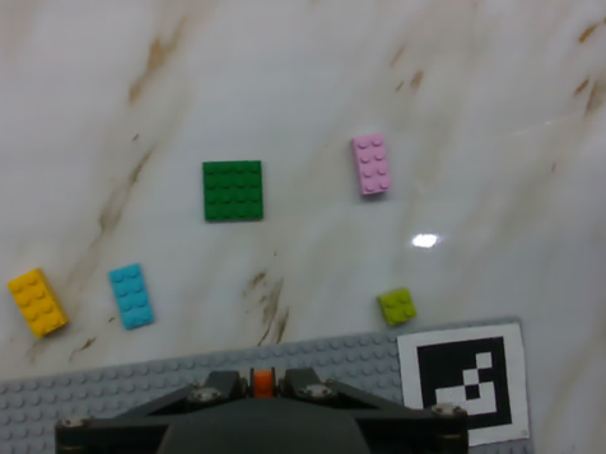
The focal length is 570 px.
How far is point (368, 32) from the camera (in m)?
0.325
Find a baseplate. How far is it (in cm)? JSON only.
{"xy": [4, 415], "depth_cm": 29.8}
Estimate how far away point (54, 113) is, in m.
0.305
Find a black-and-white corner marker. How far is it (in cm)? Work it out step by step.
Pixel: (462, 364)
Edge pixels: (402, 393), (524, 381)
Size in the image = √((524 − 402)² + (393 − 381)²) = 123 px
Real size ≈ 7.1 cm
Distance from the camera = focal length × real size ÷ size in the image = 570 × 7.1 ÷ 123 = 32.9 cm
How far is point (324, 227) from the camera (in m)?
0.320
